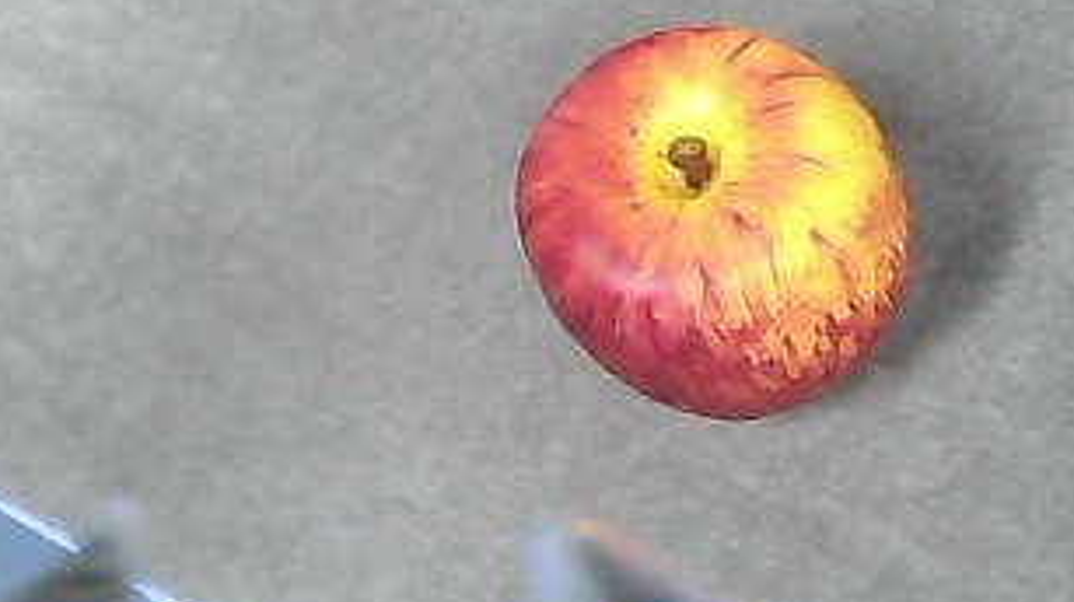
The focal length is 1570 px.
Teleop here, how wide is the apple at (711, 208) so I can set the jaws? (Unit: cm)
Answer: ~7.4 cm
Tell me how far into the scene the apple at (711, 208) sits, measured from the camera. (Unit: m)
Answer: ~0.279 m
